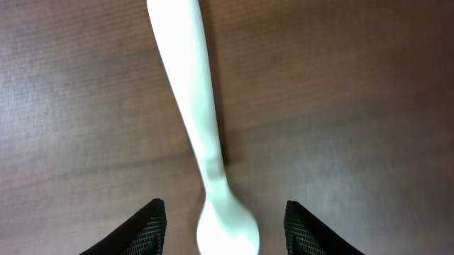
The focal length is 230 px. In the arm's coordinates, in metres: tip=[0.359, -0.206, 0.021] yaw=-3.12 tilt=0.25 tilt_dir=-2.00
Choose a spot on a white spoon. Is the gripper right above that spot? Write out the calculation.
White spoon: pixel (228, 229)
Spot straight below the gripper: (219, 184)
Error right in the image ≈ 0.004 m
Error up in the image ≈ -0.025 m
Image right, in the arm's axes = (cos(yaw), sin(yaw)) = (cos(-3.12), sin(-3.12)) = (-1.000, -0.022)
Image up, in the arm's axes = (-sin(yaw), cos(yaw)) = (0.022, -1.000)
Move = error right · image right + error up · image up = 0.004 · (-1.000, -0.022) + (-0.025) · (0.022, -1.000) = (-0.005, 0.025) m
New position = tip + move = (0.359, -0.206) + (-0.005, 0.025) = (0.354, -0.181) m
Distance to move = √((-0.005)² + 0.025²) = 0.025 m
Lined up (within 0.02 m)? 0.025 ≥ 0.02, so no
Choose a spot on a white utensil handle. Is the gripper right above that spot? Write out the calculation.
White utensil handle: pixel (175, 18)
Spot straight below the gripper: (219, 184)
Error right in the image ≈ -0.019 m
Error up in the image ≈ 0.079 m
Image right, in the arm's axes = (cos(yaw), sin(yaw)) = (cos(-3.12), sin(-3.12)) = (-1.000, -0.022)
Image up, in the arm's axes = (-sin(yaw), cos(yaw)) = (0.022, -1.000)
Move = error right · image right + error up · image up = -0.019 · (-1.000, -0.022) + 0.079 · (0.022, -1.000) = (0.021, -0.079) m
New position = tip + move = (0.359, -0.206) + (0.021, -0.079) = (0.380, -0.285) m
Distance to move = √(0.021² + (-0.079)²) = 0.082 m
Lined up (within 0.02 m)? 0.082 ≥ 0.02, so no
